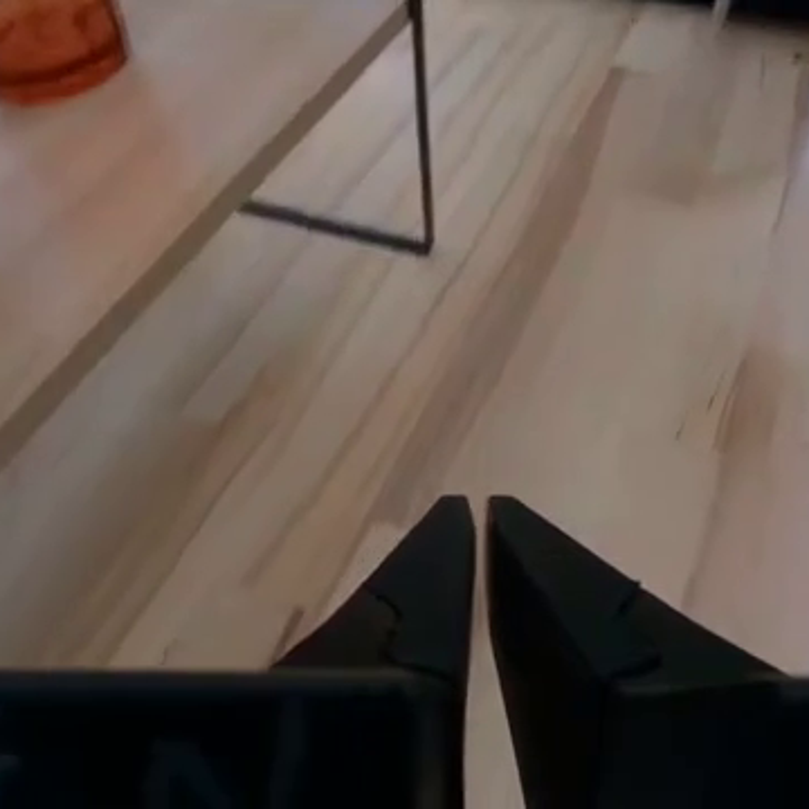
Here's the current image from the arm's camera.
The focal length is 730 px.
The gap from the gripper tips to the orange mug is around 0.264 m.
